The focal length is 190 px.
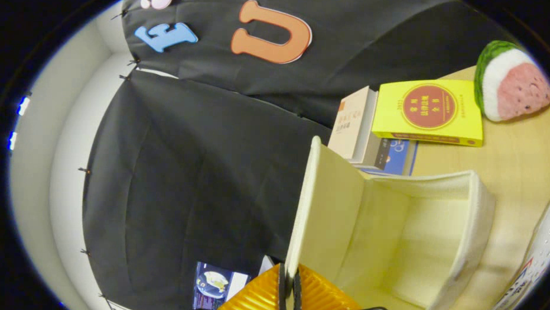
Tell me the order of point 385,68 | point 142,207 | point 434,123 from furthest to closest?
point 142,207 > point 385,68 > point 434,123

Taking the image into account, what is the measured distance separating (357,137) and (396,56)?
33.3 centimetres

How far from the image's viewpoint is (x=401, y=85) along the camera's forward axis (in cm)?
37.8

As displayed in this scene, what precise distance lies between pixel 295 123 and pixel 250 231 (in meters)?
0.733

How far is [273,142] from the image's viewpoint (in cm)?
100.2

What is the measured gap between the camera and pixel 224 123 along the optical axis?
98.2 cm

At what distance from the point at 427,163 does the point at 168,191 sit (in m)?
1.145

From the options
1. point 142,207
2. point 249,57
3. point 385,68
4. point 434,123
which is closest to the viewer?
point 434,123

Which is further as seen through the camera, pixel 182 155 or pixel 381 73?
pixel 182 155

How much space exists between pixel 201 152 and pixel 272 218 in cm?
58.2

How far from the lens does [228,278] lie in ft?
2.647

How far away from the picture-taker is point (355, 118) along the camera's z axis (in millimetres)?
531

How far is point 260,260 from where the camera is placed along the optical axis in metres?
0.990

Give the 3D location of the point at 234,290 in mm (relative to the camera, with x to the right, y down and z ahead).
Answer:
(-259, 846, 783)

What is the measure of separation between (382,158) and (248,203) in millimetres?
783

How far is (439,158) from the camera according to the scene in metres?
0.309

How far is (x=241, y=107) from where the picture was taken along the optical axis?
0.983 metres

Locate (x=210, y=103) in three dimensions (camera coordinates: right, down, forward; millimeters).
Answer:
(-354, -334, 971)

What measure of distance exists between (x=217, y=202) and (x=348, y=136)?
798mm

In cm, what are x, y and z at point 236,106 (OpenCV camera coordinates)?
(-20.7, -30.0, 98.2)

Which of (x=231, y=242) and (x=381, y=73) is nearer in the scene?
(x=381, y=73)

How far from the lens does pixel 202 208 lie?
3.188ft

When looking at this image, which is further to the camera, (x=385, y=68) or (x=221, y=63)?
(x=221, y=63)
